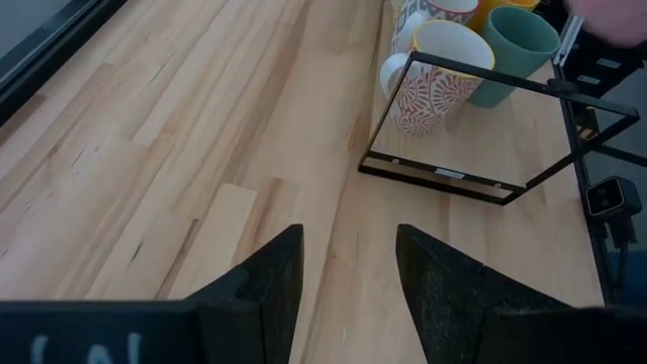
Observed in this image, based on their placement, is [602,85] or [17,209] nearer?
[17,209]

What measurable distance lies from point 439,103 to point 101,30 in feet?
1.537

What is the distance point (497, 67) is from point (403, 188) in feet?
0.600

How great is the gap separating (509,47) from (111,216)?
0.469m

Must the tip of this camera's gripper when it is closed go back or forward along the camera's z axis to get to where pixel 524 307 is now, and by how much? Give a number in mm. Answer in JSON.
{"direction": "back", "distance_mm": 52}

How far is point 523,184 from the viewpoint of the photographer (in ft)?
1.294

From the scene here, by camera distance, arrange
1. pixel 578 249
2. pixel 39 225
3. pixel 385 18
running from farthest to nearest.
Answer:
pixel 385 18 > pixel 578 249 > pixel 39 225

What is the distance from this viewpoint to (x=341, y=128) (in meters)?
0.445

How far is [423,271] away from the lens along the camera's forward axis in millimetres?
84

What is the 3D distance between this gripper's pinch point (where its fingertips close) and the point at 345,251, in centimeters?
25.8

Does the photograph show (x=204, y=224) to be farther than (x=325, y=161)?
No

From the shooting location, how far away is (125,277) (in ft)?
1.018

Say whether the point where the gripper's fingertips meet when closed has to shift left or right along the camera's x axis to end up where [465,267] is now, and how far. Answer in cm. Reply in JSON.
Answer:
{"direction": "right", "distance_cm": 2.2}

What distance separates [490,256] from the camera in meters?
0.390

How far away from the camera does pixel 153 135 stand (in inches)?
15.31

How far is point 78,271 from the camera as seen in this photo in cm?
30.6

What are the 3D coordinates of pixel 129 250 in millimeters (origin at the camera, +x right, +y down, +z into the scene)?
(-194, 65, 322)

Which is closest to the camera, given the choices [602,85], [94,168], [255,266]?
[255,266]

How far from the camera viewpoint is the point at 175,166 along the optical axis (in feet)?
1.230

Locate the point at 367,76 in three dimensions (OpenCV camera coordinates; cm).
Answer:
(6.4, -16.8, 50.4)

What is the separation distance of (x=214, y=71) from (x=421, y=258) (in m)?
0.449

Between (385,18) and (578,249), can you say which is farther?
(385,18)

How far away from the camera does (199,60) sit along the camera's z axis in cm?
46.1

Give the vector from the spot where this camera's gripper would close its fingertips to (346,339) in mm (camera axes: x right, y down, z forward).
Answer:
(10, 132, 209)

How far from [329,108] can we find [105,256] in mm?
315

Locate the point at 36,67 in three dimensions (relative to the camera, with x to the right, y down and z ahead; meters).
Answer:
(-0.348, -0.142, 0.390)

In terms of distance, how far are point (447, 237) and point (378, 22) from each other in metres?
0.400
